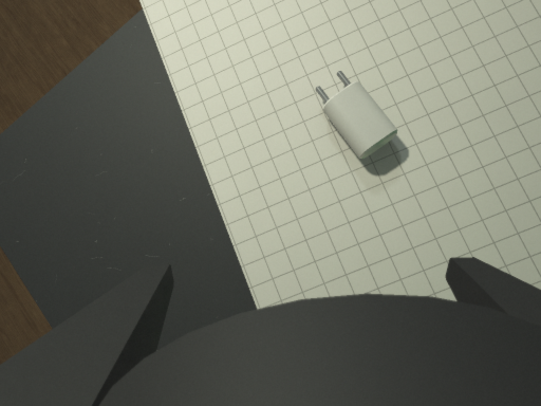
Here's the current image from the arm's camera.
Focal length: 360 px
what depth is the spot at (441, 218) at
Around 0.252m.
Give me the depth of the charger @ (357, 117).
Around 0.248m.
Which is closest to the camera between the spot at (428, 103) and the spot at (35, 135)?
The spot at (428, 103).
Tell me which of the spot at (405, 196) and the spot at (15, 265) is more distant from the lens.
The spot at (15, 265).
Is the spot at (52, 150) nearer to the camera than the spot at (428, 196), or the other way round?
The spot at (428, 196).
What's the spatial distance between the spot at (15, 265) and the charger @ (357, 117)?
Around 0.295m.
